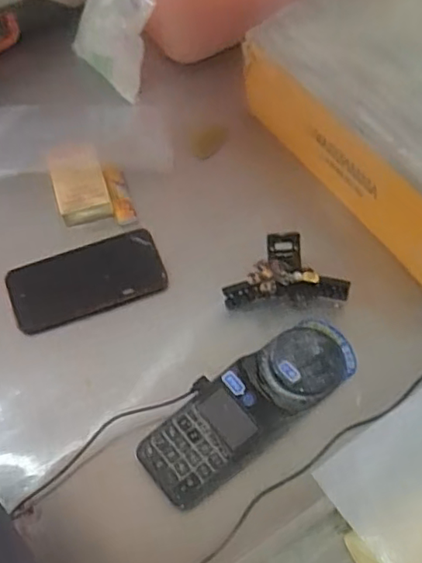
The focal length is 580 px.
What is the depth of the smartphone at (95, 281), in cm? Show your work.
Edge pixels: (11, 307), (161, 258)
Actual span across the view ~ 16.3 cm
Span in pixels = sqrt((161 - 11)**2 + (307 - 258)**2) = 158 px
Distance from the camera = focal length * actual span / span in pixels = 580 * 16.3 / 158 = 59.8 cm
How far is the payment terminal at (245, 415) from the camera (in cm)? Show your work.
Edge pixels: (156, 485), (340, 331)
Actual span across the view ~ 22.7 cm
Span in pixels = sqrt((340 - 156)**2 + (485 - 331)**2) = 240 px
Distance from the camera = focal length * actual span / span in pixels = 580 * 22.7 / 240 = 54.9 cm
